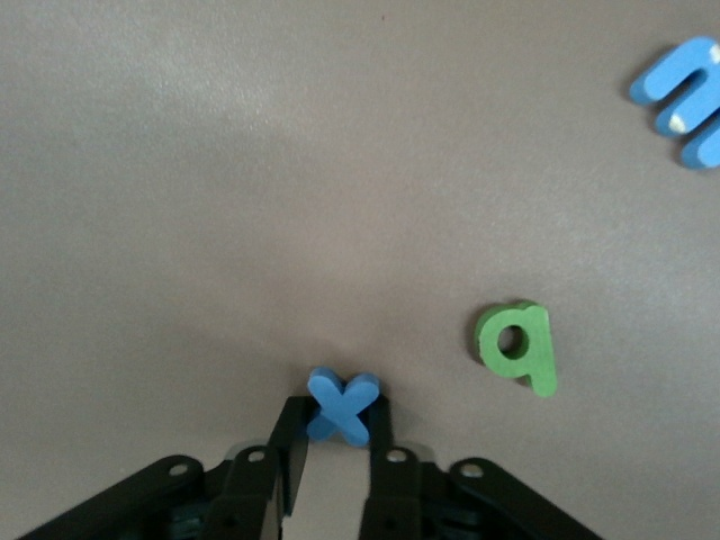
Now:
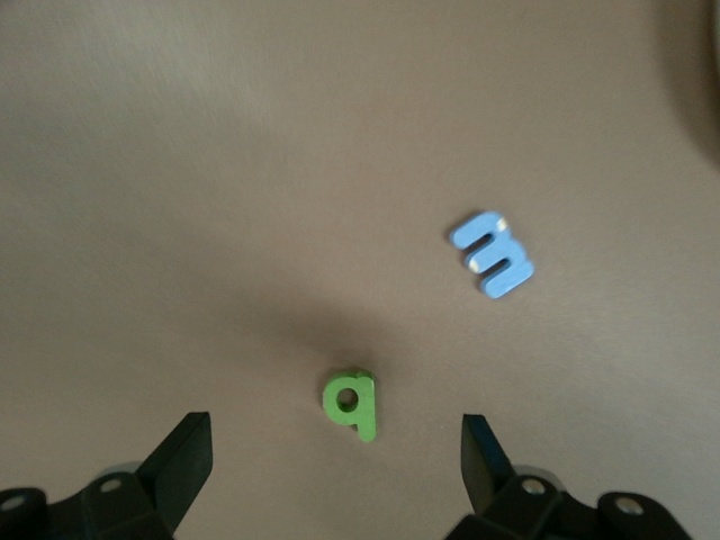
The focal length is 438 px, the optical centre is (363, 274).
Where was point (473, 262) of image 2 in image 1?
[675, 120]
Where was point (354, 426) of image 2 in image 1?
[526, 378]
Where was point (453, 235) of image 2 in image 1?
[639, 86]
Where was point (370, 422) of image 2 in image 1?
[548, 368]
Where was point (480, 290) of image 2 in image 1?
[684, 163]
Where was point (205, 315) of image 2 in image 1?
[302, 256]
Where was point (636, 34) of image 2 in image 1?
out of view
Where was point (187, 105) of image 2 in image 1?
out of view
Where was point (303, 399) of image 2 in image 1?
[447, 352]
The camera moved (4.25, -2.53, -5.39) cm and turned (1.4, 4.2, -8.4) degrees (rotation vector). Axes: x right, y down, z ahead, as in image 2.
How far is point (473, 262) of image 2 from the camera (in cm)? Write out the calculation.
Match in image 1: (675, 120)
Lens distortion: small
Corrected for the turn = (675, 120) rotated by (-1.4, -4.2, 8.4) degrees = (644, 181)
Disparity in x = 644 - 473 = 171 px
Pixels from centre = 644 - 363 = 281 px
Depth = (focal length * move right - pixels from centre * move ahead) / disparity = (438 * 4.25 - 281 * (-5.39)) / 171 = (1861.5 - (-1514.59)) / 171 = 3376.09 / 171 = 19.7 cm
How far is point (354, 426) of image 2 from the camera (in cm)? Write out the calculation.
Match in image 1: (526, 378)
Lens distortion: small
Corrected for the turn = (526, 378) rotated by (-1.4, -4.2, 8.4) degrees = (474, 407)
Disparity in x = 474 - 354 = 120 px
Pixels from centre = 474 - 363 = 111 px
Depth = (focal length * move right - pixels from centre * move ahead) / disparity = (438 * 4.25 - 111 * (-5.39)) / 120 = (1861.5 - (-598.29)) / 120 = 2459.79 / 120 = 20.5 cm
